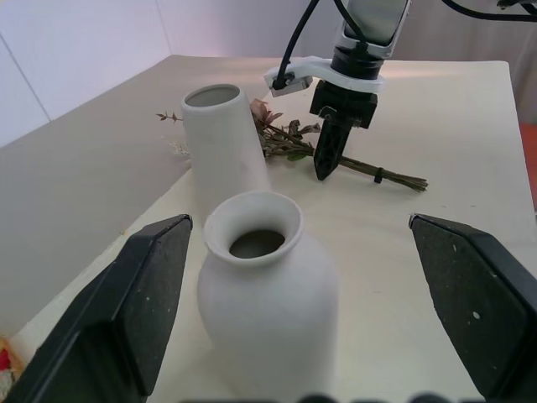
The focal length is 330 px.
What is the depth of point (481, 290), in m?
0.069
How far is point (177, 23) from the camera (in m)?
0.867
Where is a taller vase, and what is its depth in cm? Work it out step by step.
Location: (224, 147)
Edge pixels: (191, 157), (258, 140)
Size in pixels = sqrt((258 - 191)^2 + (157 - 140)^2) = 69 px
Actual size: about 6.1 cm
Depth = focal length * actual size / size in pixels = 330 * 6.1 / 69 = 29.2 cm
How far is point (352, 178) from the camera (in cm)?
38.3
